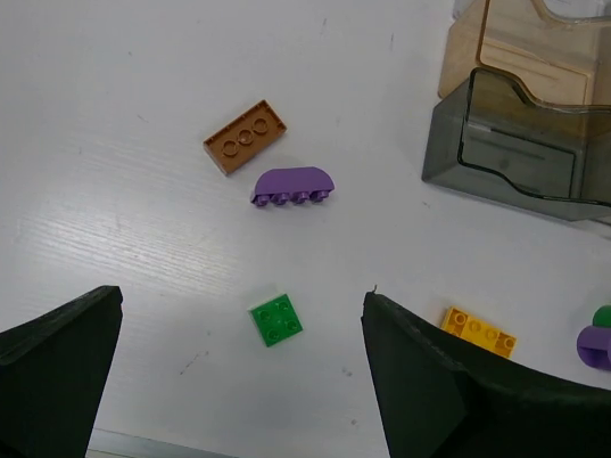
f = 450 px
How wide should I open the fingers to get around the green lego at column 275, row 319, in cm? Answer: Looks like 3.1 cm.
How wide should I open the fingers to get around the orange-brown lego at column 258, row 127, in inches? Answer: 1.2 in or so.
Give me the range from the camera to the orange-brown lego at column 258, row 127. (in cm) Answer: I'd say 36.9 cm.
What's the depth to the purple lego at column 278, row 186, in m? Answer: 0.342 m, roughly.
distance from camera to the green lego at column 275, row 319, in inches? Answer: Estimated at 13.6 in.
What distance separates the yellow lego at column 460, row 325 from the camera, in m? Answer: That's 0.366 m.
